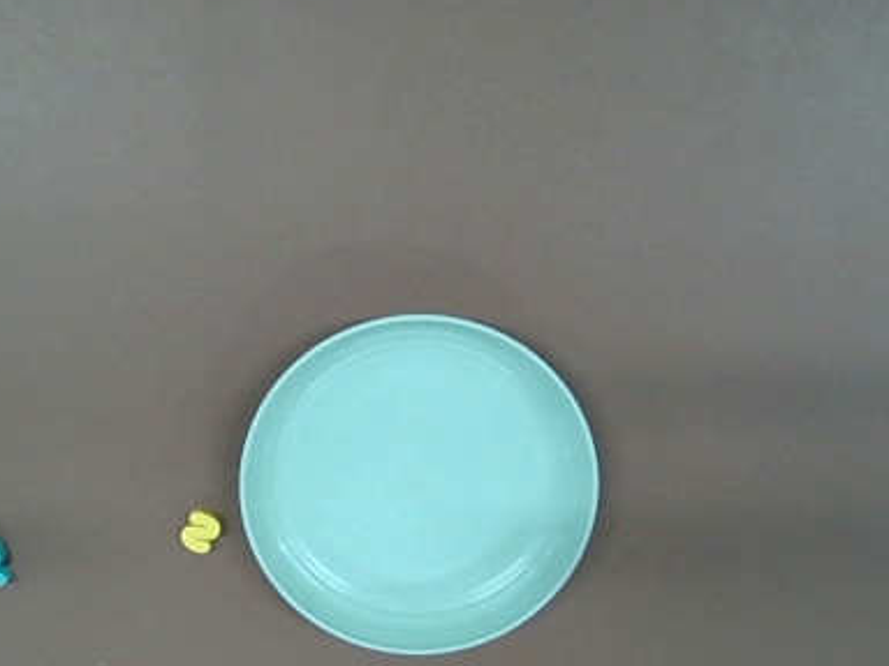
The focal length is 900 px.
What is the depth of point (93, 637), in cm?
55.4
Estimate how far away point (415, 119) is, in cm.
46.3
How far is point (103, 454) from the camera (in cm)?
51.9
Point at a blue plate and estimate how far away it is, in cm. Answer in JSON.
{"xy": [420, 456], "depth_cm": 51.2}
